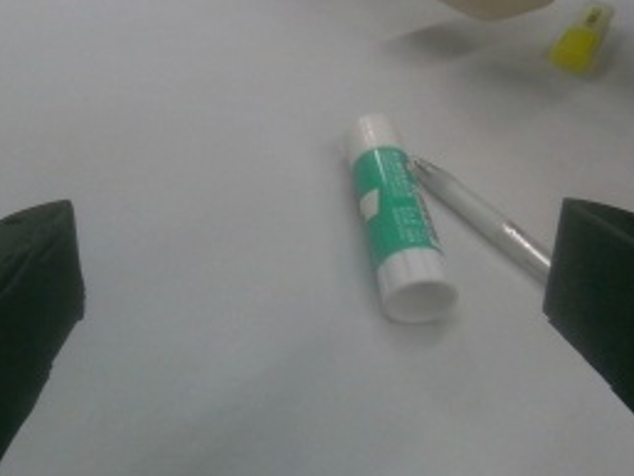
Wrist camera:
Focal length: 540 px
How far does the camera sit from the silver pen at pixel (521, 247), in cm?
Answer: That's 22 cm.
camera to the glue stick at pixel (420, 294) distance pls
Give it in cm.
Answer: Looks like 18 cm.
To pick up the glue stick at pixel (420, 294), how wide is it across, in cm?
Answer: About 2 cm, judging by the image.
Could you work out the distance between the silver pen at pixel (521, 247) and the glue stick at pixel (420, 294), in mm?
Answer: I'd say 65 mm.
